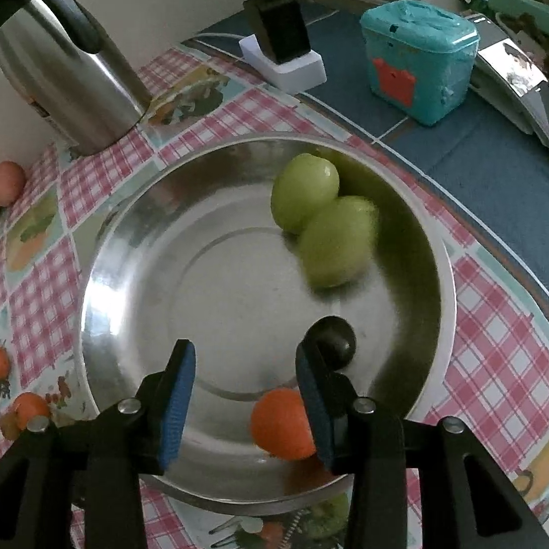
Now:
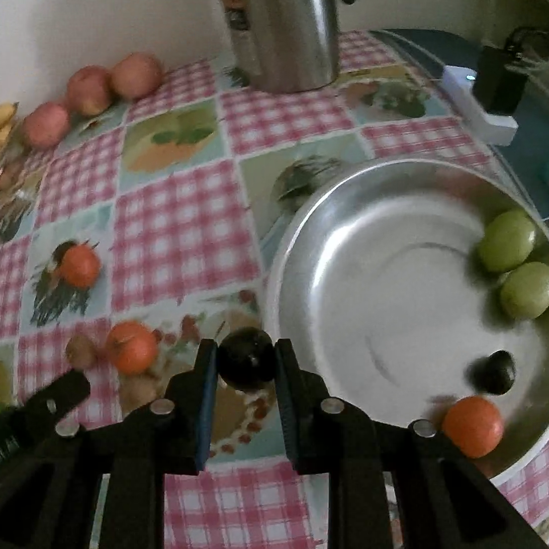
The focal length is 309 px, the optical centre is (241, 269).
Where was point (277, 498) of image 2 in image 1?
[156, 513]
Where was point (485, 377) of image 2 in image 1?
[316, 354]
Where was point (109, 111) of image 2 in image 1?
out of view
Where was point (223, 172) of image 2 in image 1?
[63, 248]
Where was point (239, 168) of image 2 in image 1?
[73, 239]
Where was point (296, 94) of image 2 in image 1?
[113, 145]
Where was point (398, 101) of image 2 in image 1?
[195, 104]
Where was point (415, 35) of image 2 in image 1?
[223, 24]
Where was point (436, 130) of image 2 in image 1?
[233, 112]
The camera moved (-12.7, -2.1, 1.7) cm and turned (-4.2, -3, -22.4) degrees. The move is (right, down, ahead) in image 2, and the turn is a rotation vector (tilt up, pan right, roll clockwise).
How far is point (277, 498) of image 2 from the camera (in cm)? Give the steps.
In image 1: (156, 513)
Lens distortion: too large to triangulate
Depth ~ 15.0 cm
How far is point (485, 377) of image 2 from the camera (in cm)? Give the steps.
In image 1: (316, 354)
Lens distortion: too large to triangulate
Depth ~ 14.0 cm
